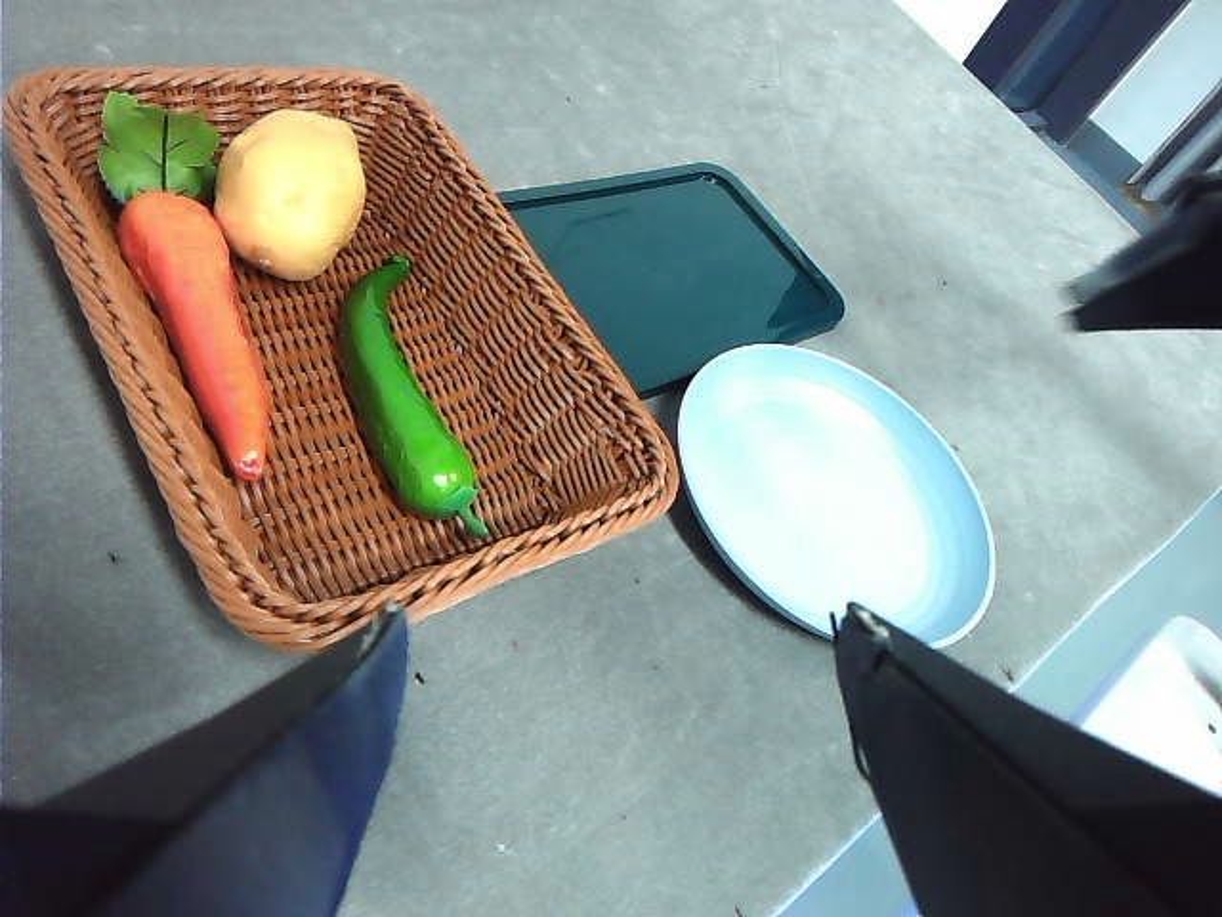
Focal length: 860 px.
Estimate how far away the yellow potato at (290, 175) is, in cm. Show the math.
Physical size ≈ 8.1 cm
Edges: (290, 109), (290, 279)
Size in the image = 279 - 109 = 170 px
Depth = focal length × physical size / size in the image = 860 × 8.1 / 170 = 41.0 cm
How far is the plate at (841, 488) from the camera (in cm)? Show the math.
Physical size ≈ 19.9 cm
Edges: (702, 369), (966, 633)
Size in the image = √((966 - 702)² + (633 - 369)²) = 373 px
Depth = focal length × physical size / size in the image = 860 × 19.9 / 373 = 45.9 cm
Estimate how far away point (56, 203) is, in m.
0.33
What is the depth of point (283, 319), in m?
0.41
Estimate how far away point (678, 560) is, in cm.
43.3
